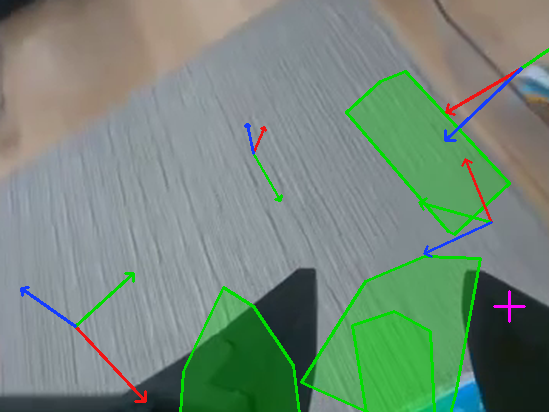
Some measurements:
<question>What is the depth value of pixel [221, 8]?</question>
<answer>0.460 meters</answer>
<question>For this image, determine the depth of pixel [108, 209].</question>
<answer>0.397 meters</answer>
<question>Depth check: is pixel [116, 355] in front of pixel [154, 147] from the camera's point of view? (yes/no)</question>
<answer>Yes</answer>
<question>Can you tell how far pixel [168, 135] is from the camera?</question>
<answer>0.408 meters</answer>
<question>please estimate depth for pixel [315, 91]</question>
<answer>0.365 meters</answer>
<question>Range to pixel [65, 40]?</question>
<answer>0.542 meters</answer>
